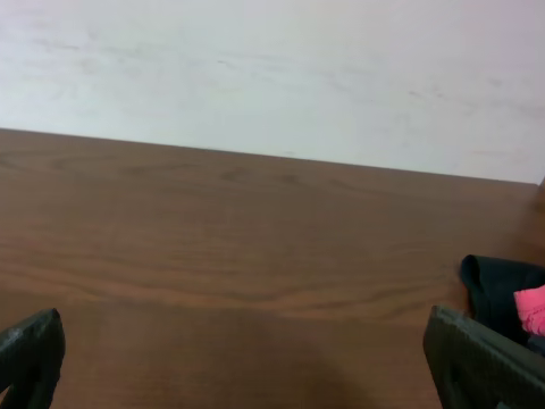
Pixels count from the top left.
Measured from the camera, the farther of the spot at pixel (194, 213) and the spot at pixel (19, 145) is the spot at pixel (19, 145).
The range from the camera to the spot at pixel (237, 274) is 0.363 m.
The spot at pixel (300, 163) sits 0.624 m from the camera.
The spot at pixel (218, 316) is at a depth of 0.314 m.
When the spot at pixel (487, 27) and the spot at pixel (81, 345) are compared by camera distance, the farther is the spot at pixel (487, 27).
